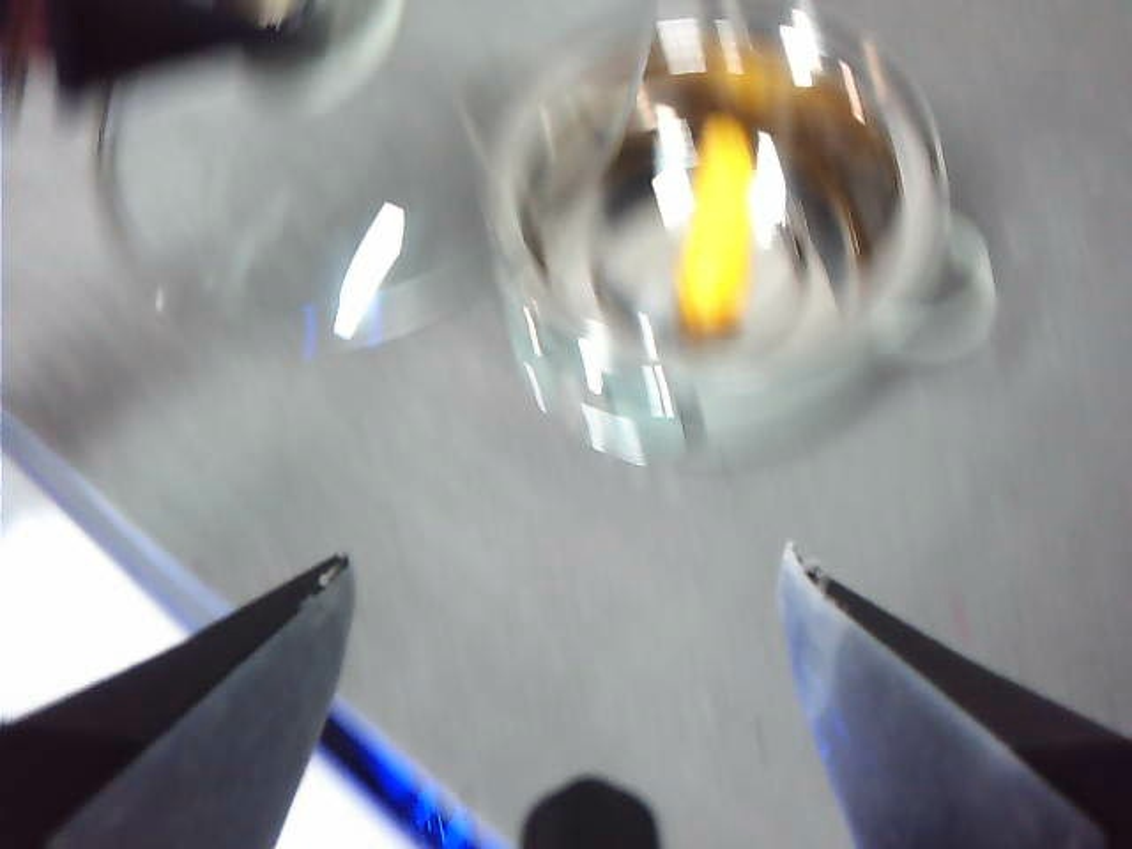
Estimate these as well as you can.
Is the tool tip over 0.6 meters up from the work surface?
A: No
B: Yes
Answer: A
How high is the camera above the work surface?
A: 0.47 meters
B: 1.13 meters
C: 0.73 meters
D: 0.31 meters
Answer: A
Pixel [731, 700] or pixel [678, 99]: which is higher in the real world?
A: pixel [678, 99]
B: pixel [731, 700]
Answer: A
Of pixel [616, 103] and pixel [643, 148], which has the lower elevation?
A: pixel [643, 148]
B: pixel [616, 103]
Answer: A
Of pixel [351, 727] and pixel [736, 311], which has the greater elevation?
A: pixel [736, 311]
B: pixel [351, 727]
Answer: A
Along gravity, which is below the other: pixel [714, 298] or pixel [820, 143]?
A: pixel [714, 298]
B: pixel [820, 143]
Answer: A
